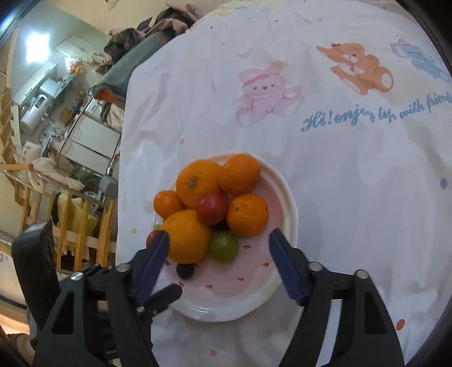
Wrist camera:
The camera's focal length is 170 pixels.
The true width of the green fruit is 30 mm.
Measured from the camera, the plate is 153 mm away.
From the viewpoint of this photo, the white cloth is 136 mm away.
